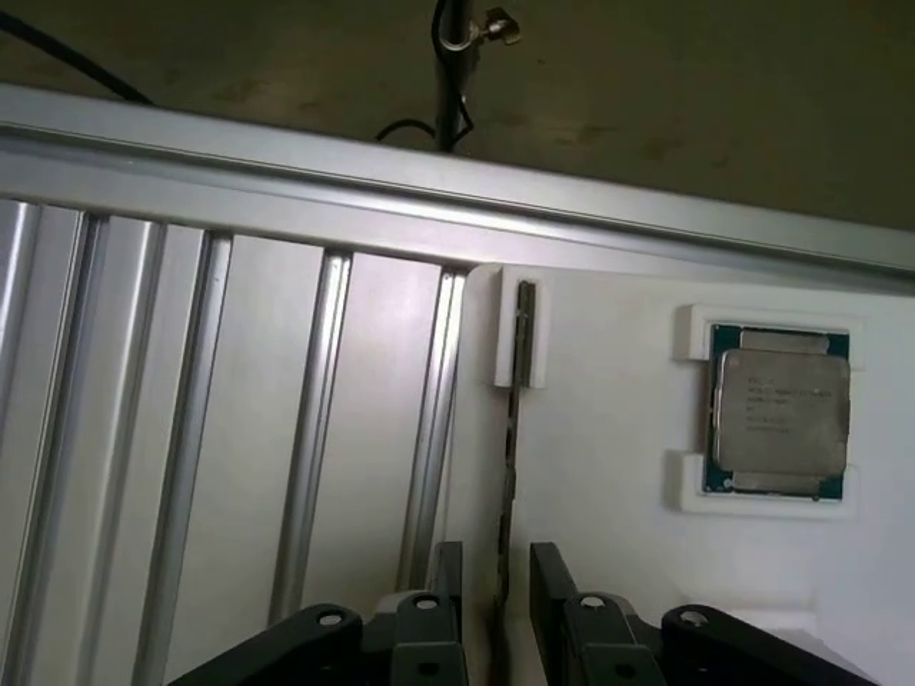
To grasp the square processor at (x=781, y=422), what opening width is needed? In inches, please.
1.7 inches
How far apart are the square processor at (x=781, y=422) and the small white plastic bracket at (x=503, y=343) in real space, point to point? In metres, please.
0.091 metres
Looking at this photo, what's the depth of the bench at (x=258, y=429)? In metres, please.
0.185 metres
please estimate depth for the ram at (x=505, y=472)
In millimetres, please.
175 millimetres
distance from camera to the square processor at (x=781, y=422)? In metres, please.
0.172 metres
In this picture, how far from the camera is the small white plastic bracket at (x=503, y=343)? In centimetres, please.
16.1 centimetres
